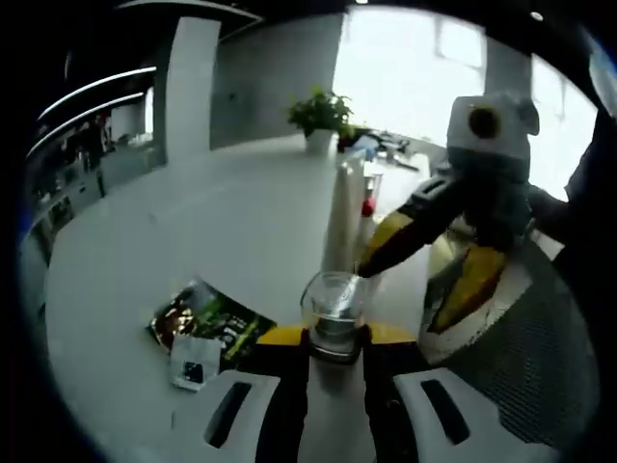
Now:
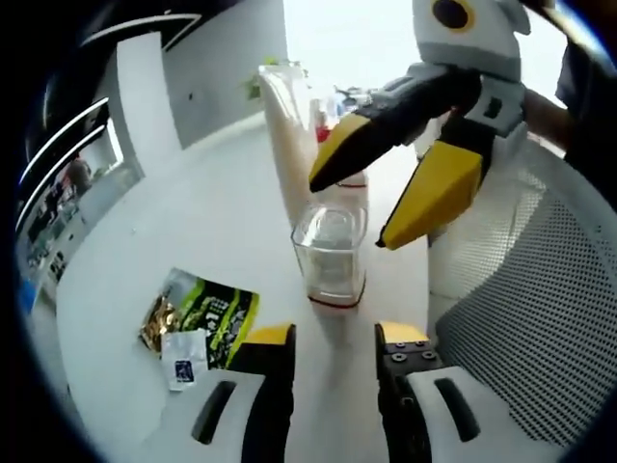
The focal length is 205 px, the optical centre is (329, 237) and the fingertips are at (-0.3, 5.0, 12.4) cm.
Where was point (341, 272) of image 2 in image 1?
[341, 335]
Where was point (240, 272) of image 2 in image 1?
[260, 296]
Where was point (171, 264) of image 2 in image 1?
[189, 268]
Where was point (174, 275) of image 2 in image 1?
[195, 282]
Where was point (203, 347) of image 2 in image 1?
[217, 356]
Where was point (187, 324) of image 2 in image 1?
[203, 332]
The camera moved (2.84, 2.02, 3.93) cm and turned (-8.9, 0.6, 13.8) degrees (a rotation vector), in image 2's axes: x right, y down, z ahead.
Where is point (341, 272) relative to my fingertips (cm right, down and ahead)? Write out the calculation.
Same point in image 1: (341, 335)
Lens distortion: too large to triangulate
Estimated depth ≈ 12.7 cm
Right of the camera = (x - centre x) × depth / focal length = (341 - 329) × 12.7 / 205 = 0.7 cm
Down from the camera = (y - centre y) × depth / focal length = (272 - 237) × 12.7 / 205 = 2.2 cm
From the fingertips = (right, down, depth) - fingertips = (0.7, 2.2, 12.7) - (-0.3, 5.0, 12.4) = (1.0, -2.8, 0.3) cm
Would the fingertips close on that exact spot? no
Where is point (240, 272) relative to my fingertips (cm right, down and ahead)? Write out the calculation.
Same point in image 1: (260, 296)
Lens distortion: too large to triangulate
Estimated depth ≈ 21.4 cm
Right of the camera ≈ -10.0 cm
Down from the camera ≈ 3.9 cm
From the fingertips = (right, down, depth) - fingertips = (-10.0, 3.9, 21.4) - (-0.3, 5.0, 12.4) = (-9.7, -1.1, 9.0) cm
Would the fingertips close on that exact spot? no
